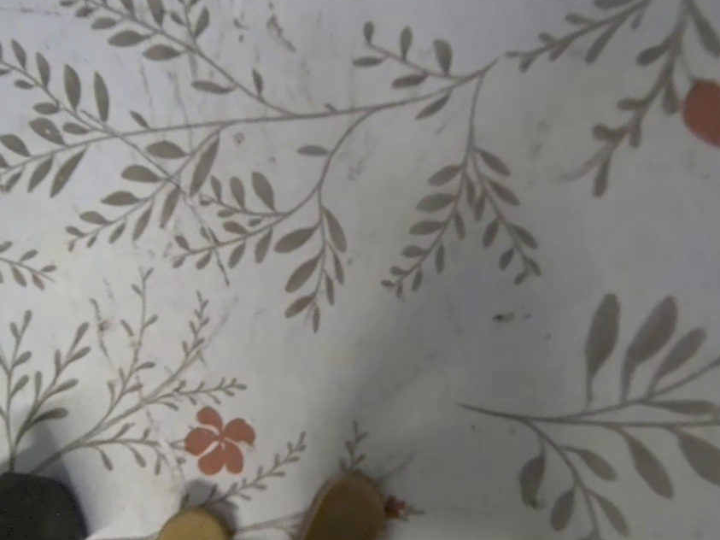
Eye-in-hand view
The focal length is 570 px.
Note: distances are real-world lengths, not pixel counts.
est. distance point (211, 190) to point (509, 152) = 59 millimeters
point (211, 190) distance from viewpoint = 120 millimeters
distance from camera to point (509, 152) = 108 millimeters
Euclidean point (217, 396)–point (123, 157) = 51 millimeters
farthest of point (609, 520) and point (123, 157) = point (123, 157)
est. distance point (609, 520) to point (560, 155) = 63 millimeters
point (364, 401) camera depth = 112 millimeters
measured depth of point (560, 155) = 106 millimeters
